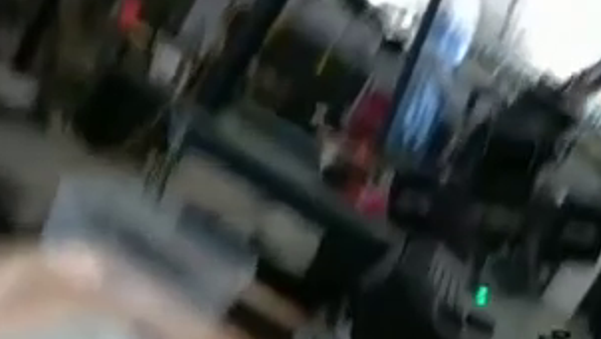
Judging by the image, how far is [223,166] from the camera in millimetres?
1139

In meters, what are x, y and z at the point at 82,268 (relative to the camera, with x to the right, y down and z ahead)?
(-0.212, 0.098, 0.659)

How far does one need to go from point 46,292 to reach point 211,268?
0.700 ft

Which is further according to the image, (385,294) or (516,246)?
(385,294)

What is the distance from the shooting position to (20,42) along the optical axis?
4311mm

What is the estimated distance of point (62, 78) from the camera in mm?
4346

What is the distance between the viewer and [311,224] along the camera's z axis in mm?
1092

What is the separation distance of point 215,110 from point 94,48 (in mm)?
3400

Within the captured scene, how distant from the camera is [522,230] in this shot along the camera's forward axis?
0.499 m

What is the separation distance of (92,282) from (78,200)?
101mm

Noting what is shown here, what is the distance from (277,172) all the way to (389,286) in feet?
1.473

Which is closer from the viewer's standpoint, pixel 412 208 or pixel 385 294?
pixel 412 208

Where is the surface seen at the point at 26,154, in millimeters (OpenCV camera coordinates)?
(-1488, -67, 3798)

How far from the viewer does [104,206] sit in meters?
0.787

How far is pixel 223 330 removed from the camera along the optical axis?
2.395 ft

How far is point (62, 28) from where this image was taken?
432.4 centimetres

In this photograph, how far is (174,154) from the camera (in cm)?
121.7

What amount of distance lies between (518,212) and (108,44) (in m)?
4.157

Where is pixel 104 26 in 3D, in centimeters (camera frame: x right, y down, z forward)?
(-119.8, -86.8, 433.7)

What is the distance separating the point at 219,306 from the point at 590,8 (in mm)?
4170
